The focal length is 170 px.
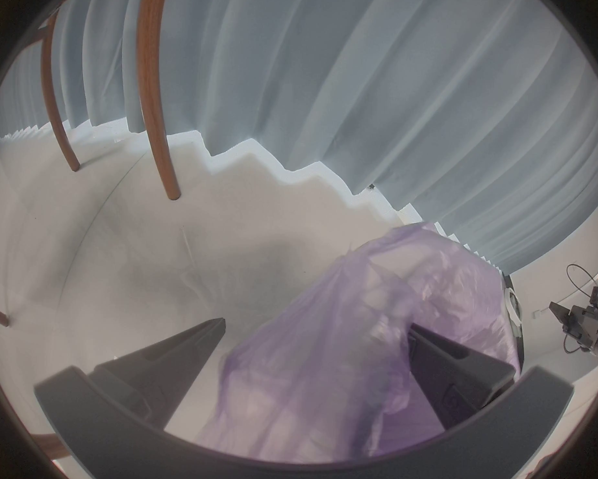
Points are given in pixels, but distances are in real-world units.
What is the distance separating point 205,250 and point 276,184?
22.7 centimetres

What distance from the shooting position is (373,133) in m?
0.326

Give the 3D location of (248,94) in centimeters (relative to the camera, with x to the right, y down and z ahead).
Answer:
(-10.7, -30.3, 27.5)

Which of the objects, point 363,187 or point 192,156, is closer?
point 192,156

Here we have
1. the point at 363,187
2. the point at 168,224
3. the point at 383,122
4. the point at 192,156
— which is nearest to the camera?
the point at 168,224

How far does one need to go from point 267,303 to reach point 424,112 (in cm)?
46.4

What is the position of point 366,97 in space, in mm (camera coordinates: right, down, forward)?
(150, -315, 289)

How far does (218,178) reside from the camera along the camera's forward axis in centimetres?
34.2

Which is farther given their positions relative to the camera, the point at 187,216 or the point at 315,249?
the point at 315,249

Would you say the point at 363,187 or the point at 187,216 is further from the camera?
the point at 363,187

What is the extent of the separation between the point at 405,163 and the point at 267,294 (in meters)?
0.492

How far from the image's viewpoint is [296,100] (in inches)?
11.24

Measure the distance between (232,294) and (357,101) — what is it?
1.544 ft

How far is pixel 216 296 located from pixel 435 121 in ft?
2.025

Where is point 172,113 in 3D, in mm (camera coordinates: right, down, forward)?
(-291, -287, 269)

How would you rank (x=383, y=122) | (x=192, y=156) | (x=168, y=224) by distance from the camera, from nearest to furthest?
1. (x=168, y=224)
2. (x=383, y=122)
3. (x=192, y=156)

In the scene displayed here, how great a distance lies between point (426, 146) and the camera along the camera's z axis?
0.343 meters

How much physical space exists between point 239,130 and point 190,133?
15.0 cm

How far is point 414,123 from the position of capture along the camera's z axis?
255 millimetres

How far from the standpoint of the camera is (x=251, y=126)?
0.376m

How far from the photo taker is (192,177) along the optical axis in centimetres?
31.7

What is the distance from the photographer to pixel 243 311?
9.71 inches

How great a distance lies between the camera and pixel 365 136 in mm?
343
